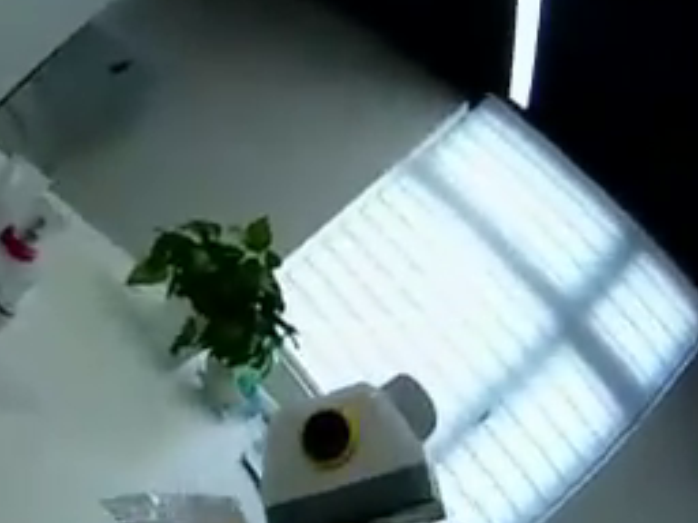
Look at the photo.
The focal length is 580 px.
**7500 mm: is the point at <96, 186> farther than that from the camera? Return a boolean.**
false

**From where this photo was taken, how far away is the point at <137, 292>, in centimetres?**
It's roughly 147.3 cm from the lens.

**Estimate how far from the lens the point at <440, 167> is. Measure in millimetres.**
Its depth is about 3019 mm.

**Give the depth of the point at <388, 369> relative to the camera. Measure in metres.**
Depth: 2.661 m.

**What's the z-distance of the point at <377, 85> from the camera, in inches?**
About 126.4 in.

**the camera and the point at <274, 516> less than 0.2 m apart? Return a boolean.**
false

